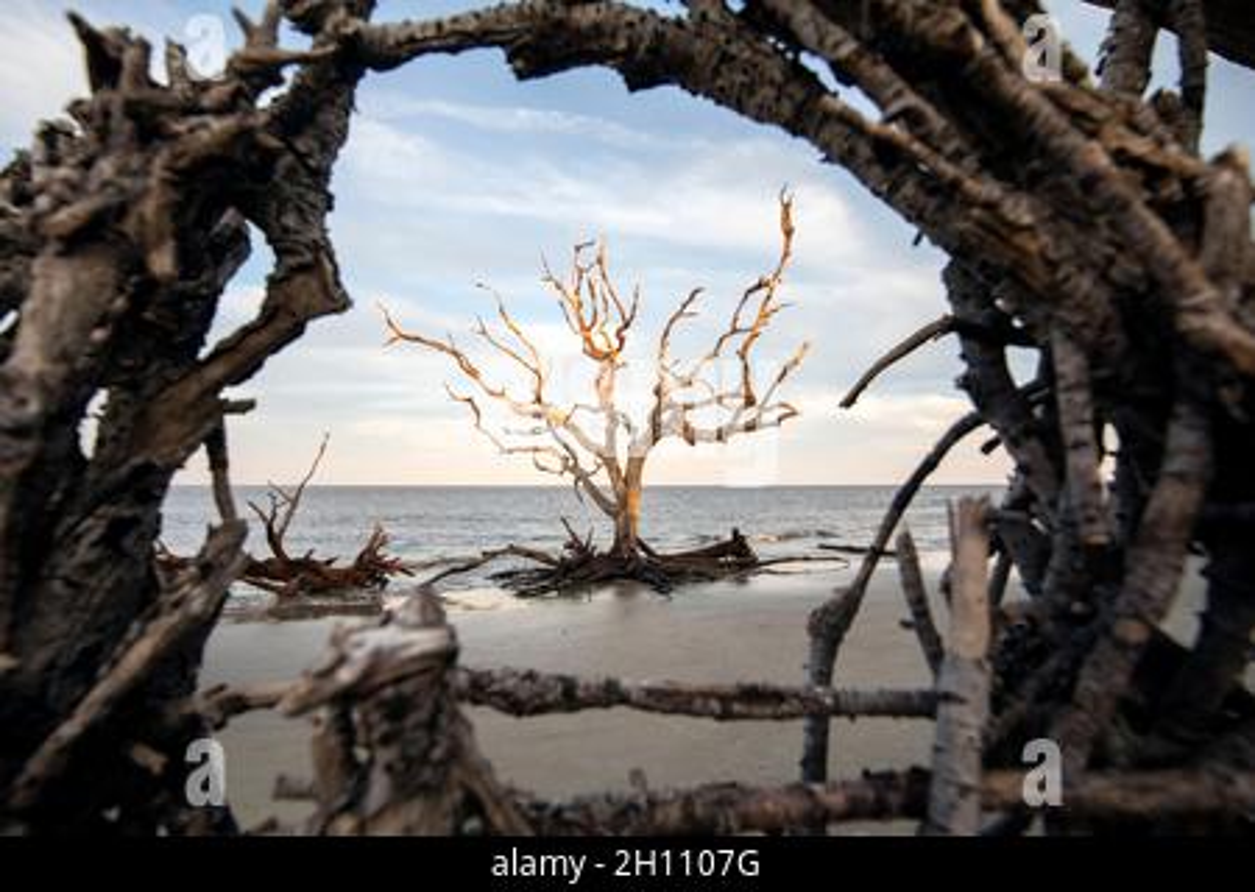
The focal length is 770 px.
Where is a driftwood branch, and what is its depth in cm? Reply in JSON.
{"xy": [963, 684], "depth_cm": 115.2}
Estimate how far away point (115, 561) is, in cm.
132.8
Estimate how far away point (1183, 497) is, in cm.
113.5
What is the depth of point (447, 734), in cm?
103.3
